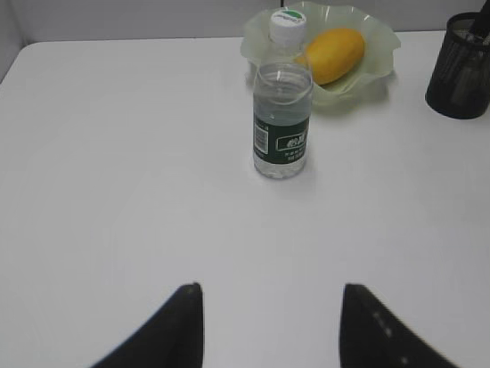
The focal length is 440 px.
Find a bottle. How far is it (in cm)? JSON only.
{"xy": [283, 77], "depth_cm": 40.3}
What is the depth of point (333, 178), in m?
0.485
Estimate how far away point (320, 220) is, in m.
0.445
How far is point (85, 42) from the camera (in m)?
0.677
